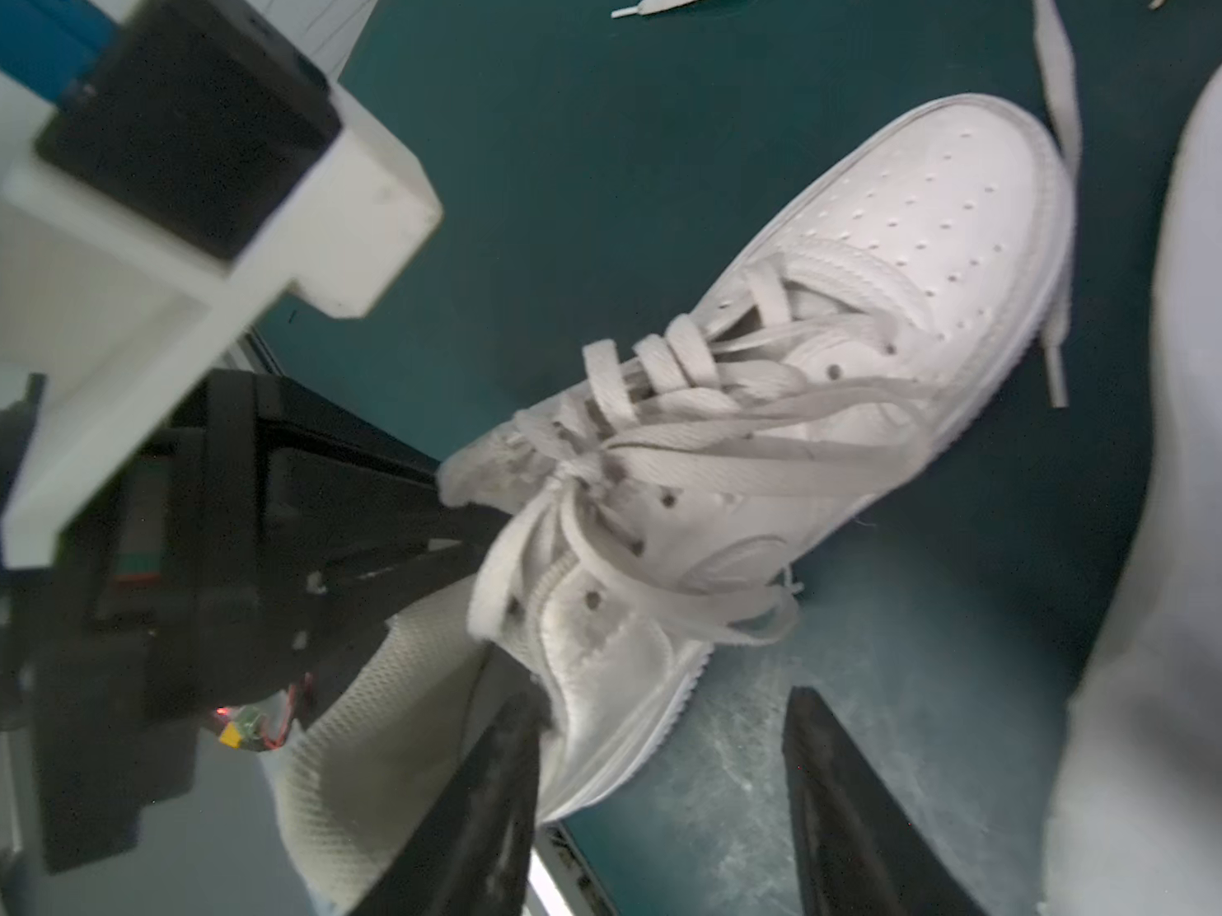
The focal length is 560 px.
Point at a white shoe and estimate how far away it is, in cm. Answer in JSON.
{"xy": [676, 478], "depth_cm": 12.9}
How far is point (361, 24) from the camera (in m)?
0.45
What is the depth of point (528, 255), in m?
0.31
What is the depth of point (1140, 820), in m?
0.15
